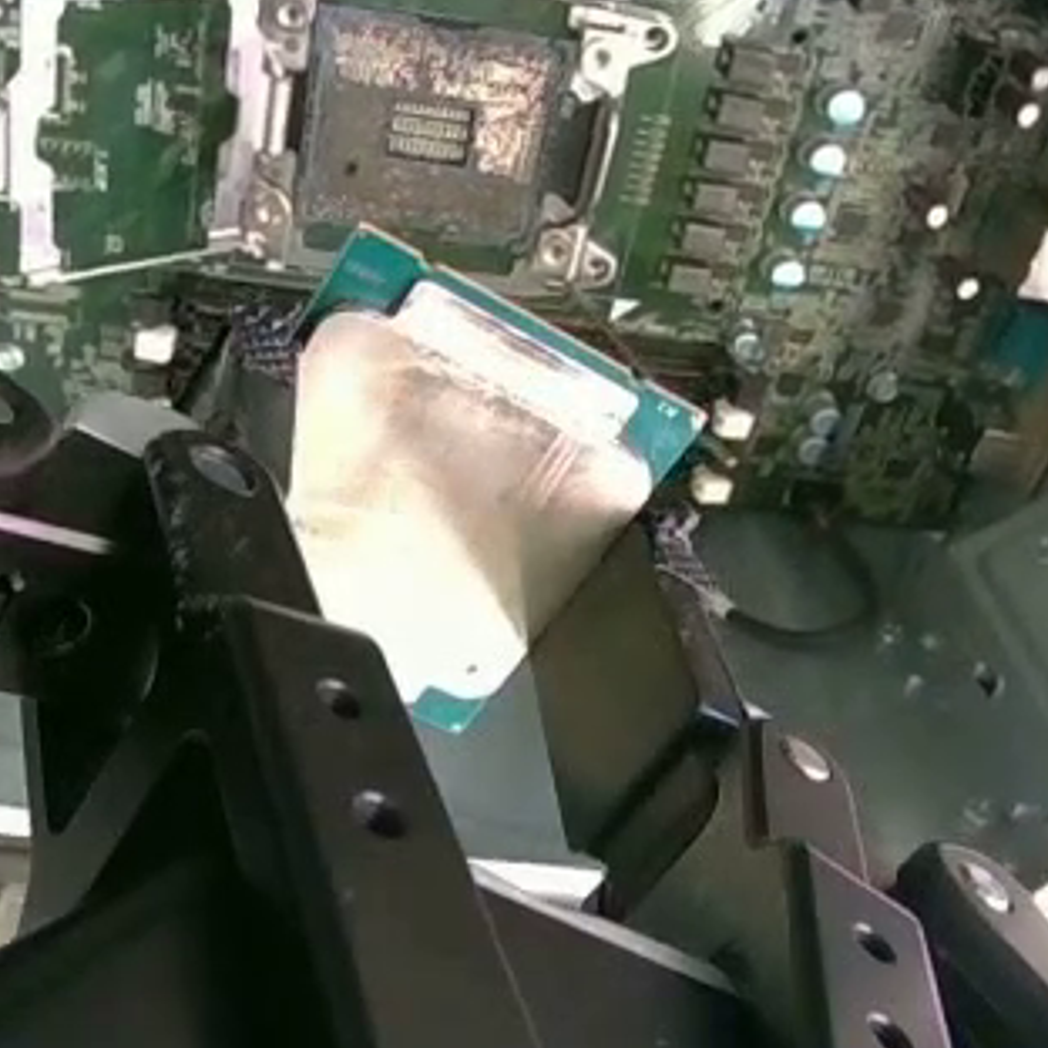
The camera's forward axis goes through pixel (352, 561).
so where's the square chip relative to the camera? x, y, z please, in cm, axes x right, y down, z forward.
(1.8, -10.3, 30.6)
